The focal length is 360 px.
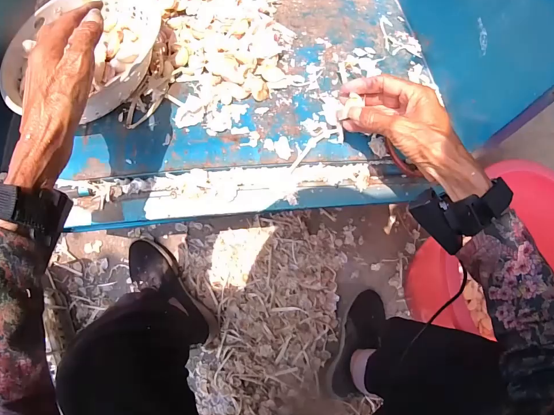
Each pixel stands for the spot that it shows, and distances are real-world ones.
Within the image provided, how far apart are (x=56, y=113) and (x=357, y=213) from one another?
69.5cm

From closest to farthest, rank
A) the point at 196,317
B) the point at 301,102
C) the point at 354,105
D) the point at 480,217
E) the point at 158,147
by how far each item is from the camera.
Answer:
1. the point at 480,217
2. the point at 354,105
3. the point at 158,147
4. the point at 301,102
5. the point at 196,317

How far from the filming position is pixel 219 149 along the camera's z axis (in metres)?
0.384

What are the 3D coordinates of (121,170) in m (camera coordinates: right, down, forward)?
(-0.170, -0.041, 0.359)

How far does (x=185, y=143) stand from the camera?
379mm

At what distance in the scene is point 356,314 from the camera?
68.7 centimetres

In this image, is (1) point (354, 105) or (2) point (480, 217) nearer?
(2) point (480, 217)

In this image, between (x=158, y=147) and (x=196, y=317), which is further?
(x=196, y=317)

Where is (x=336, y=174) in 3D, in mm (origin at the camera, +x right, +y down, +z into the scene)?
(68, -38, 405)

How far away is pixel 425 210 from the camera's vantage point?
1.068ft

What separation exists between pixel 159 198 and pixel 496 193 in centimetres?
33.5

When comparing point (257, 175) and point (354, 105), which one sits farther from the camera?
point (257, 175)

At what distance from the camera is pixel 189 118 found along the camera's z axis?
15.48 inches

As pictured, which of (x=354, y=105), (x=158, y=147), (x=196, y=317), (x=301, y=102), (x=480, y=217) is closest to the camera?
(x=480, y=217)

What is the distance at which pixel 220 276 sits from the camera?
0.691 m

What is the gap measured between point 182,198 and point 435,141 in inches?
10.23

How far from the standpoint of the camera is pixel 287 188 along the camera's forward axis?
396 mm

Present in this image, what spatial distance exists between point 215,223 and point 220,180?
0.365 meters

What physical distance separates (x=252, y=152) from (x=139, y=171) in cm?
12.7

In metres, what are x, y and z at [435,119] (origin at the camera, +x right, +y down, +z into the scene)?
(0.139, -0.079, 0.285)

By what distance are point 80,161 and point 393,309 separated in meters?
0.666

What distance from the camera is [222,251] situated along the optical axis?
28.09 inches

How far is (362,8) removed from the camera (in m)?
0.503
